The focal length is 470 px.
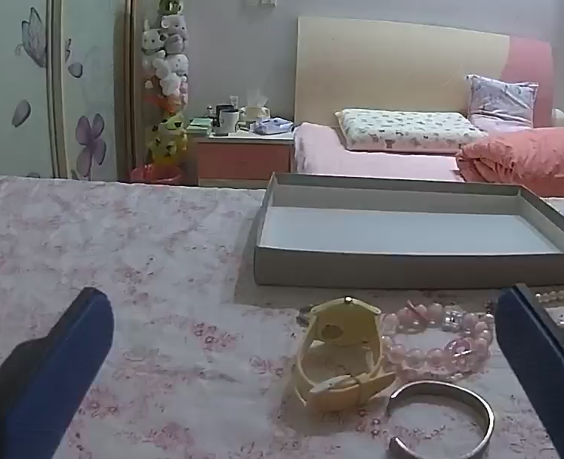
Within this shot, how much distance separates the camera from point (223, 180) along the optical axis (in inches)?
84.68

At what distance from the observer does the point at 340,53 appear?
2196 mm

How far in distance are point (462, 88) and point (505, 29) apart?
0.462 meters

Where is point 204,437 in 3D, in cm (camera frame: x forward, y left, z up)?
(22.9, 4.2, -11.2)

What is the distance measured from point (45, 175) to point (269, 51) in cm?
130.6

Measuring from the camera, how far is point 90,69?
1.763 metres

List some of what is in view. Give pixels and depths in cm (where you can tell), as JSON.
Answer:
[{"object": "pink bead bracelet", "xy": [439, 339]}, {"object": "wide silver cuff", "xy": [439, 428], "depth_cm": 23.5}, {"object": "shallow grey box", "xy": [421, 263], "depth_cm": 36.4}, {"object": "cream watch", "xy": [342, 355], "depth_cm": 30.2}]

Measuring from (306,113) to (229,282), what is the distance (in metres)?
2.020

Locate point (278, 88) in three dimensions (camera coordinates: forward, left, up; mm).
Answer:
(2323, 19, 723)

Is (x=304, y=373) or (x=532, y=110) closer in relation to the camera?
(x=304, y=373)

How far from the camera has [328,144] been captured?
1.992 m

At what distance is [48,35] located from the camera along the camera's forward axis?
138.4 cm

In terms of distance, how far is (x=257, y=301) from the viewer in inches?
14.20

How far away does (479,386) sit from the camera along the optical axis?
0.265 meters

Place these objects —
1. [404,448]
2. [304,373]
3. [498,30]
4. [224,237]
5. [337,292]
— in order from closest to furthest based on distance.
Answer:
[404,448], [304,373], [337,292], [224,237], [498,30]

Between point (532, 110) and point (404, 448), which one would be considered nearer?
point (404, 448)

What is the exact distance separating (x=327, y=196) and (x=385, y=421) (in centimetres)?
34.0

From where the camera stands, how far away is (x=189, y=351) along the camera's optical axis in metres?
0.298
